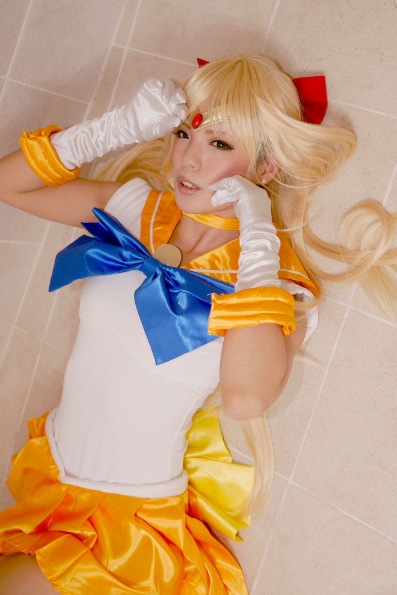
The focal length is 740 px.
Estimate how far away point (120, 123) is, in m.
1.13
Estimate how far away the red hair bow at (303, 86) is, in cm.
121.4
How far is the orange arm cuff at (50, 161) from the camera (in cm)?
122.5
